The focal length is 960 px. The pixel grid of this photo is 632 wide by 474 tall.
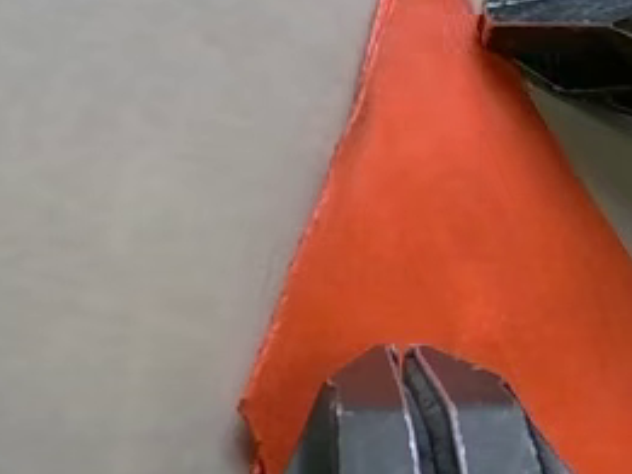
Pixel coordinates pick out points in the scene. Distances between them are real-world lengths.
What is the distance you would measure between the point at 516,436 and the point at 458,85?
72 mm

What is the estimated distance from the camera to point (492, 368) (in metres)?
0.109

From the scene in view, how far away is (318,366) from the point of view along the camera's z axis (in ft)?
0.332

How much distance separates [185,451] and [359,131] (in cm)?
4.8

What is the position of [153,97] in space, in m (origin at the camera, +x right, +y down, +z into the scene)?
(-0.020, -0.017, 0.118)

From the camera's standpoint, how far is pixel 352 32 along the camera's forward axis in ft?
0.459

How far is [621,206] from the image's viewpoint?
0.459ft

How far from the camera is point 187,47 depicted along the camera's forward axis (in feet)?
0.408

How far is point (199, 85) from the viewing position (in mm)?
122

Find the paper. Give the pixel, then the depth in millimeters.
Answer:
[521,298], 118 millimeters

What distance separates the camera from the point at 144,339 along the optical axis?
3.94 inches

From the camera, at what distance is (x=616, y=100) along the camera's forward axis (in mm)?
149

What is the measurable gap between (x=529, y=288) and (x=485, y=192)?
0.045 feet

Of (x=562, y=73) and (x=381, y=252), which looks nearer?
(x=381, y=252)

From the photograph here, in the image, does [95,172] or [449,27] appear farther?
[449,27]

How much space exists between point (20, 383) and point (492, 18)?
0.088m

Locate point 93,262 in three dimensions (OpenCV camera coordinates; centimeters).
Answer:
(-2.4, 0.3, 10.2)
